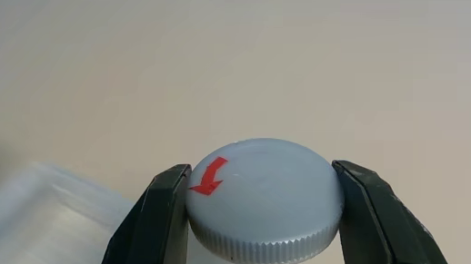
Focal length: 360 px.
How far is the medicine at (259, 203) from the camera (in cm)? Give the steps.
Actual span ≈ 4.9 cm
Edges: (186, 203), (343, 203)
Span in the image = 343 − 186 = 157 px
Depth = focal length × actual span ÷ span in the image = 360 × 4.9 ÷ 157 = 11.2 cm
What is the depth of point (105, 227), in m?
0.269
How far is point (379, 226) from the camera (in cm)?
9.1
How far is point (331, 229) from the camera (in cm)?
10.7
